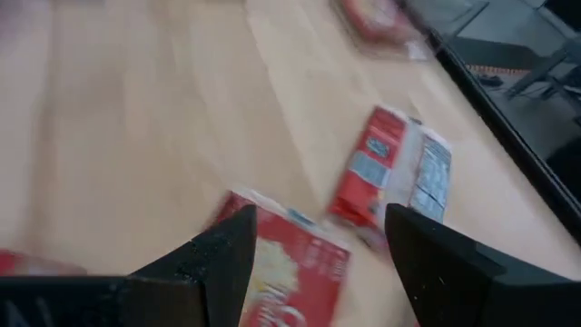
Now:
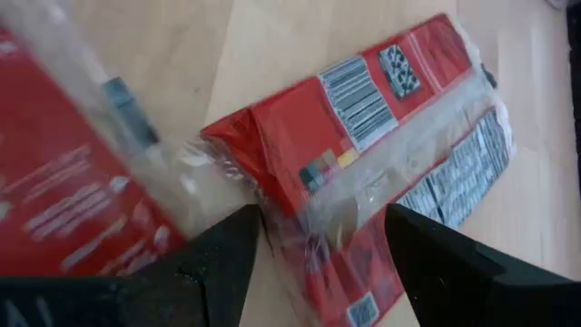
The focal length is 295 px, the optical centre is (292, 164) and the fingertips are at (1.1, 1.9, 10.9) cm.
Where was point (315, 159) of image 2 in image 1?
[370, 201]
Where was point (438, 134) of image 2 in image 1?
[409, 164]
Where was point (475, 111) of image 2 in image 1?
[419, 142]
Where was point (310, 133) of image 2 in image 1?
[363, 192]
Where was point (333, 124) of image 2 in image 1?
[367, 184]
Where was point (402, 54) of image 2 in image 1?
[374, 138]
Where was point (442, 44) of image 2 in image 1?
[386, 122]
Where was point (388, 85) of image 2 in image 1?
[377, 155]
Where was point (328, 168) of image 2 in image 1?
[376, 202]
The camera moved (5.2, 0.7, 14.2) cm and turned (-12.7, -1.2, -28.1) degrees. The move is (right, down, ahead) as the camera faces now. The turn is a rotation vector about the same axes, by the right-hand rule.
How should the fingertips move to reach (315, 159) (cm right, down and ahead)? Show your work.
Match in image 1: (370, 201)
Lens distortion: small
Without the rotation = (370, 201) rotated by (12.7, 1.2, 28.1) degrees = (364, 171)
Parallax in x = 364 - 315 = 49 px
Pixels from centre = 364 - 292 = 72 px
Depth = (focal length × move right - pixels from centre × move ahead) / parallax = (295 × 5.2 - 72 × 14.2) / 49 = (1534 - 1022.4) / 49 = 511.6 / 49 = 10.4 cm
Right of the camera = (x - centre x) × depth / focal length = (315 - 292) × 10.4 / 295 = 0.8 cm
Down from the camera = (y - centre y) × depth / focal length = (159 - 164) × 10.4 / 295 = -0.2 cm
Offset = (right, down, depth) - fingertips = (0.8, -0.2, 10.4) - (1.1, 1.9, 10.9) = (-0.3, -2.1, -0.5) cm
If I closed now, would that point be between the fingertips? no
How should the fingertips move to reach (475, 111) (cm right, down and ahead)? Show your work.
Match in image 1: (419, 142)
Lens distortion: small
Without the rotation = (419, 142) rotated by (12.7, 1.2, 28.1) degrees = (440, 143)
Parallax in x = 440 - 475 = -35 px
Pixels from centre = 440 - 292 = 148 px
Depth = (focal length × move right - pixels from centre × move ahead) / parallax = (295 × 5.2 - 148 × 14.2) / (-35) = (1534 - 2101.6) / (-35) = -567.6 / (-35) = 16.2 cm
Right of the camera = (x - centre x) × depth / focal length = (475 - 292) × 16.2 / 295 = 10.0 cm
Down from the camera = (y - centre y) × depth / focal length = (111 - 164) × 16.2 / 295 = -2.9 cm
Offset = (right, down, depth) - fingertips = (10.0, -2.9, 16.2) - (1.1, 1.9, 10.9) = (8.9, -4.8, 5.3) cm
If I closed now, would that point be between the fingertips? no
